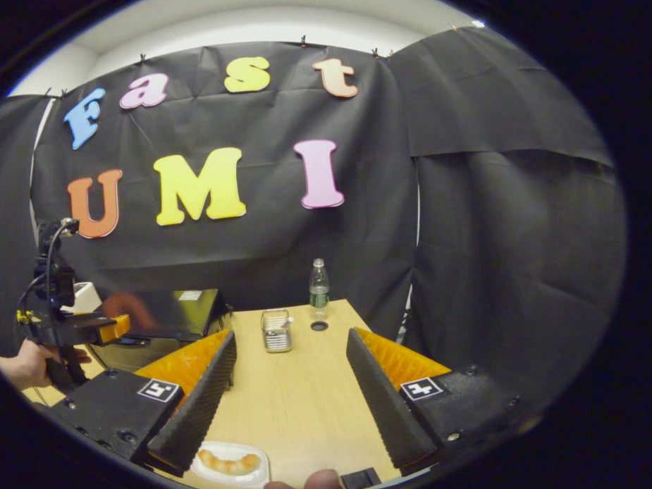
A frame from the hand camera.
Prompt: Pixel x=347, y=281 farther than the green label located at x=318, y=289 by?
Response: 0.285 metres

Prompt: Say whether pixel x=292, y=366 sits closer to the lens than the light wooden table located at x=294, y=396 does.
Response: No

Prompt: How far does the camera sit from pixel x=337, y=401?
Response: 0.338 metres

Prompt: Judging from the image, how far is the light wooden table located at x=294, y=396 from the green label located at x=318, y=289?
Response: 0.372 metres

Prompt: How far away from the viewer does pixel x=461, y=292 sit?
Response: 0.758 metres

